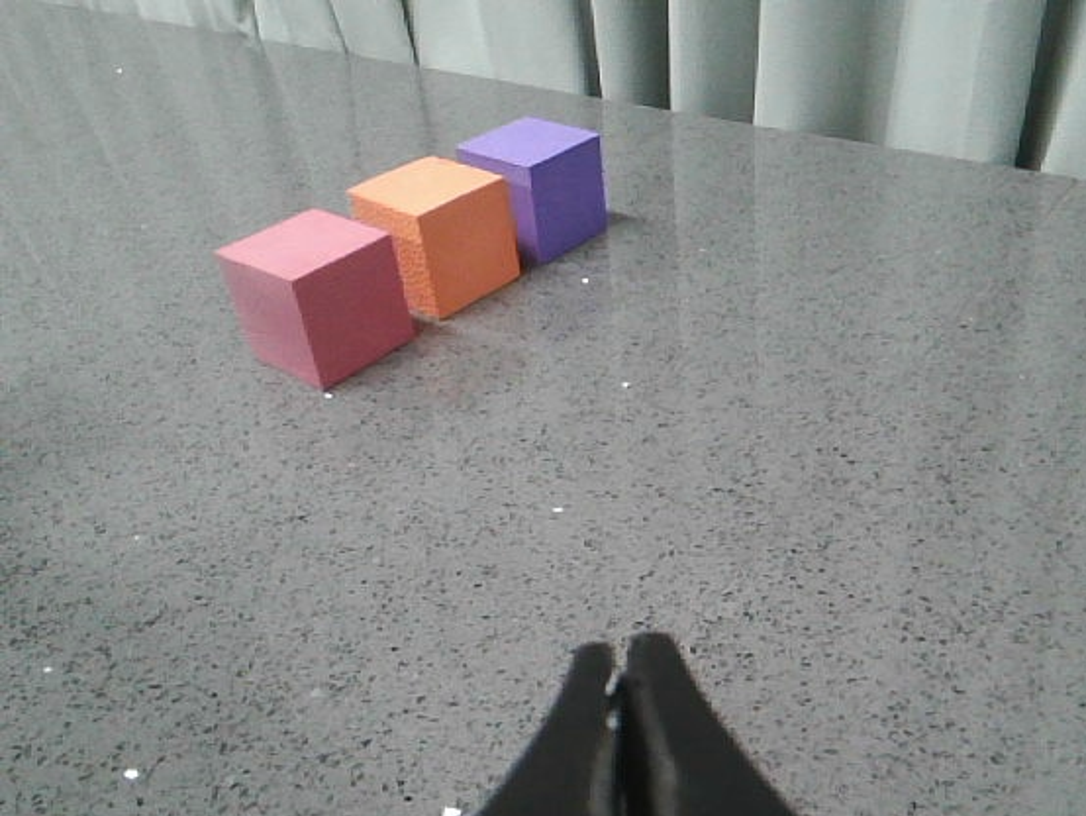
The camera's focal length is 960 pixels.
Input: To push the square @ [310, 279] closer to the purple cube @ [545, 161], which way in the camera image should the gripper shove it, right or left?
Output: Right.
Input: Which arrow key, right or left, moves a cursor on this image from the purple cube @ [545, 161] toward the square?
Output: Left.
